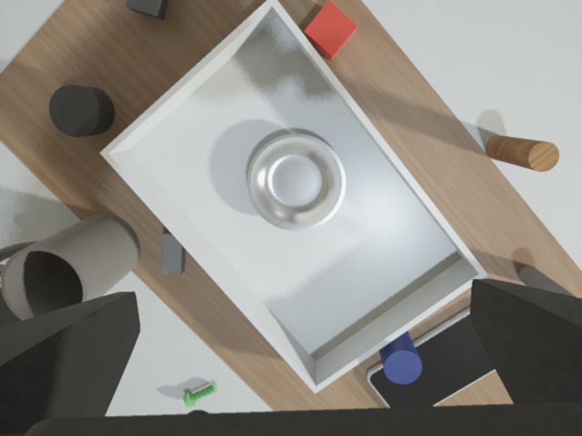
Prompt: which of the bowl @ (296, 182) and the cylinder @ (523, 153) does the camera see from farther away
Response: The bowl.

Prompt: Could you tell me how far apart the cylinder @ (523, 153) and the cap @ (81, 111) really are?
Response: 35.1 centimetres.

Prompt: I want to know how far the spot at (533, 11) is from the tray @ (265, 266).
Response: 32.0 centimetres.

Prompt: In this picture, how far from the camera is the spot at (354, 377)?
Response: 46.1 centimetres.

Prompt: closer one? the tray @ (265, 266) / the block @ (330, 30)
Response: The block.

